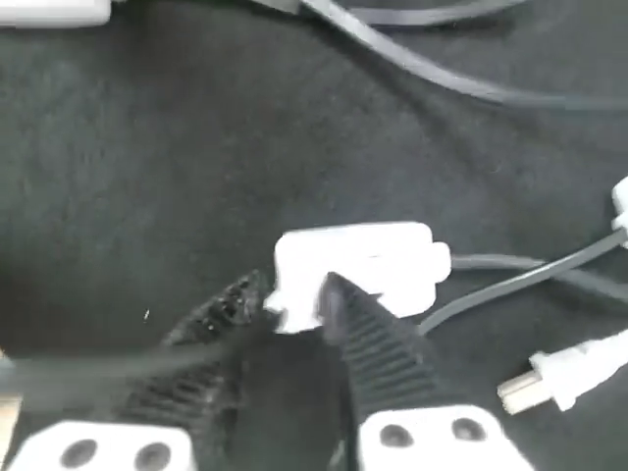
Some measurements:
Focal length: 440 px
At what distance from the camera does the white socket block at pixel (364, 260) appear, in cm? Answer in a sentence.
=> The depth of the white socket block at pixel (364, 260) is 14.0 centimetres.
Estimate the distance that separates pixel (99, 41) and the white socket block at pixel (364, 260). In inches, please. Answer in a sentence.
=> The segment joining pixel (99, 41) and the white socket block at pixel (364, 260) has a length of 4.6 inches.
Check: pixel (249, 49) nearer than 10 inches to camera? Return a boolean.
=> True
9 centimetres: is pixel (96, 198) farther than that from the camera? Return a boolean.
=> True
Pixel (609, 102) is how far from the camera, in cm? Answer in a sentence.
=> Pixel (609, 102) has a depth from the camera of 16.0 centimetres.
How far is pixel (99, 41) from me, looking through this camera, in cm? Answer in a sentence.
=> From the viewpoint of this photo, pixel (99, 41) is 15.2 centimetres away.
